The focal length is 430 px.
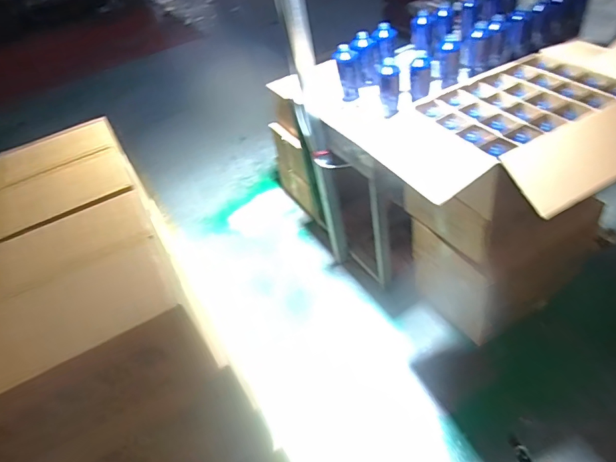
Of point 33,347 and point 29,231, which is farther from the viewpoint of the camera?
point 29,231

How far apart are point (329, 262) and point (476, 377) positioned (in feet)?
2.524

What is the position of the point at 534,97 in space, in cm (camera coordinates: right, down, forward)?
(64.3, -37.8, 118.6)

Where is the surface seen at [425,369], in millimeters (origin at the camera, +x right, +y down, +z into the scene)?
(416, 487, 1491)

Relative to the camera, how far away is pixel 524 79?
1.267 meters

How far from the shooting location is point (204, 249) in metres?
1.930

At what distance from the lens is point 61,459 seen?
0.739 meters

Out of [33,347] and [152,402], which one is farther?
[152,402]

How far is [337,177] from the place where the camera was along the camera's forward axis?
1696 mm

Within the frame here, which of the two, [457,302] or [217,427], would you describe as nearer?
[217,427]

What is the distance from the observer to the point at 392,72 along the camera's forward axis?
1.331m

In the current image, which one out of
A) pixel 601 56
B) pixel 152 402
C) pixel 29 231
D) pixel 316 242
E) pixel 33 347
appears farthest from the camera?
pixel 316 242

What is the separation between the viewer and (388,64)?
4.454ft

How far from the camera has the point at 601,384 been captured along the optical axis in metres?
1.372

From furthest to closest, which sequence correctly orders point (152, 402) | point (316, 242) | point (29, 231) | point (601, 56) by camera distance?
point (316, 242) → point (601, 56) → point (29, 231) → point (152, 402)

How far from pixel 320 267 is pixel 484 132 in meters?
0.983

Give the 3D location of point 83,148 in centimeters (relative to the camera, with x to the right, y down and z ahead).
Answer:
(-53.5, -19.7, 105.6)

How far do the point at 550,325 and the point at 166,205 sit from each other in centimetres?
203.3

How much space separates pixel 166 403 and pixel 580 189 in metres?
0.978

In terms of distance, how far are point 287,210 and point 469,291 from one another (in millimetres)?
1045

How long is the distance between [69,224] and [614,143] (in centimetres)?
125.2

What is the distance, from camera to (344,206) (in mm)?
1747

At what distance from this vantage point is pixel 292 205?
2.147 m
